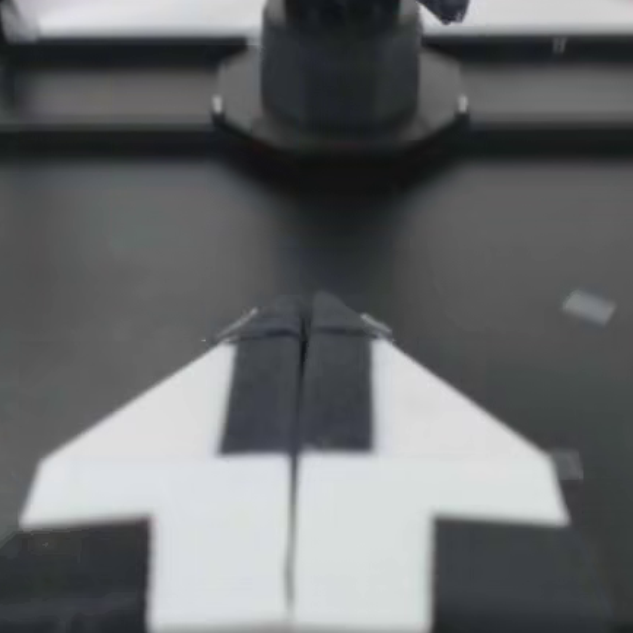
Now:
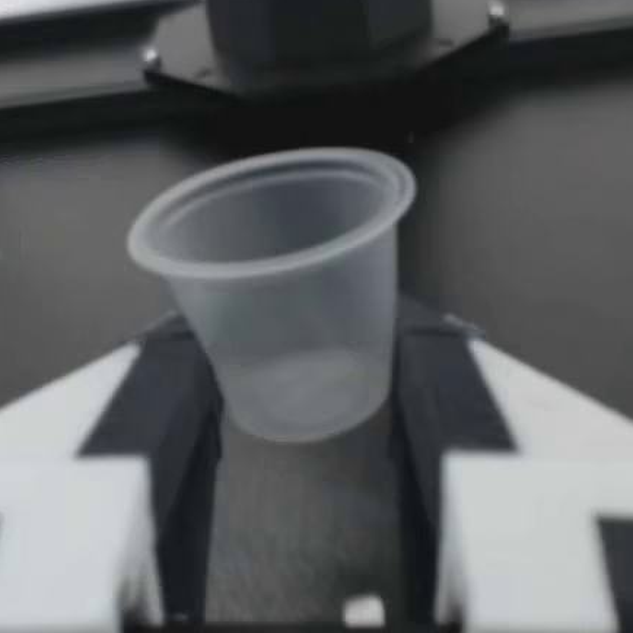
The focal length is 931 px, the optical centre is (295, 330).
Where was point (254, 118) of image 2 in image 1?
[289, 164]
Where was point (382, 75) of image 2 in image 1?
[379, 148]
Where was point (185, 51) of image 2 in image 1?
[242, 102]
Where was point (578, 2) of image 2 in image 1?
[522, 88]
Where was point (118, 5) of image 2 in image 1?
[182, 36]
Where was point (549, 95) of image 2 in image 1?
[488, 169]
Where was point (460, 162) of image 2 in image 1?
[423, 217]
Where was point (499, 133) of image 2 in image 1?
[451, 196]
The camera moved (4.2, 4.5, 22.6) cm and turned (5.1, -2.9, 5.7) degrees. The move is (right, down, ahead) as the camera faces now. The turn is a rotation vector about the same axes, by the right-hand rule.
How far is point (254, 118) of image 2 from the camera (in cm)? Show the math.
Same point in image 1: (289, 164)
Lens distortion: small
Corrected for the turn = (289, 164) rotated by (-5.1, 2.9, -5.7) degrees = (324, 247)
Disparity in y = 247 - 118 = 129 px
Pixels from centre = 247 - 330 = -83 px
Depth = (focal length * move down - pixels from centre * move ahead) / disparity = (931 * 4.5 - (-83) * 22.6) / 129 = (4189.5 - (-1875.8)) / 129 = 6065.3 / 129 = 47.0 cm
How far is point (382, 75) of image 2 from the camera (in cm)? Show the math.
Same point in image 1: (379, 148)
Lens distortion: small
Corrected for the turn = (379, 148) rotated by (-5.1, 2.9, -5.7) degrees = (411, 222)
Disparity in y = 222 - 75 = 147 px
Pixels from centre = 222 - 330 = -108 px
Depth = (focal length * move down - pixels from centre * move ahead) / disparity = (931 * 4.5 - (-108) * 22.6) / 147 = (4189.5 - (-2440.8)) / 147 = 6630.3 / 147 = 45.1 cm
